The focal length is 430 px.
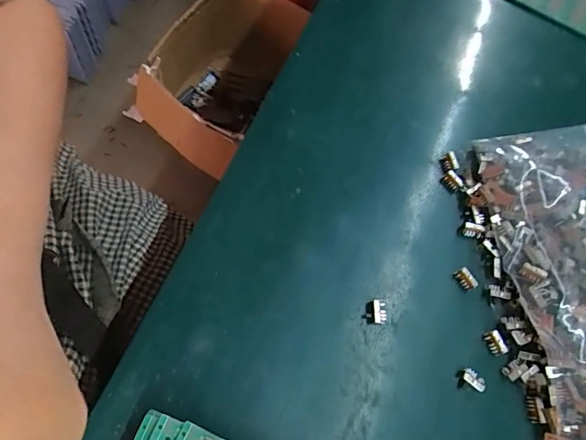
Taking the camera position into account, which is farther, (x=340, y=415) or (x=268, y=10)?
(x=268, y=10)

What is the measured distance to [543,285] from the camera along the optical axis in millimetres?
246

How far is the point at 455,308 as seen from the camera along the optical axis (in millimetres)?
259

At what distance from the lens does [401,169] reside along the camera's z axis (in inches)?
11.45

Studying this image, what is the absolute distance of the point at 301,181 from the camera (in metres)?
0.269

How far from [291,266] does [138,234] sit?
0.589ft

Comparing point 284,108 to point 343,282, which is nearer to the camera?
point 343,282

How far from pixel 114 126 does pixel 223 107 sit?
260 mm

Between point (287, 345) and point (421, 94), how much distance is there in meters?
0.207

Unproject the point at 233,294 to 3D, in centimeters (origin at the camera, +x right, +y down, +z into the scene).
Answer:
(-3.4, 4.2, 24.1)

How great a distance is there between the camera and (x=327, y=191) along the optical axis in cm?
27.2

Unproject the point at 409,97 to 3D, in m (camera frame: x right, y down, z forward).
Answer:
(0.087, -0.091, 0.317)

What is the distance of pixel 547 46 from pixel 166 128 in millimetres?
708

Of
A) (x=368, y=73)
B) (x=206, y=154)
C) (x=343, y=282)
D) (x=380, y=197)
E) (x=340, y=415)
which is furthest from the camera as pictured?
(x=206, y=154)

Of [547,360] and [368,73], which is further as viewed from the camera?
[368,73]

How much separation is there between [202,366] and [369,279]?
107 mm

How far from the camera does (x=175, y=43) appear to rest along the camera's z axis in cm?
117.4

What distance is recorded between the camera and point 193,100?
104.8 centimetres

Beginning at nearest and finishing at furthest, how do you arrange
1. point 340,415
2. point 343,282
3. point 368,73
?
point 340,415, point 343,282, point 368,73

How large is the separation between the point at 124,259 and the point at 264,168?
0.519 feet

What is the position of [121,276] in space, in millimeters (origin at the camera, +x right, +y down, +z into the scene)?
(-138, 45, 341)

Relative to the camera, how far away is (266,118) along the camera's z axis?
278 mm

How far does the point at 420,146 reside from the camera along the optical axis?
0.979ft
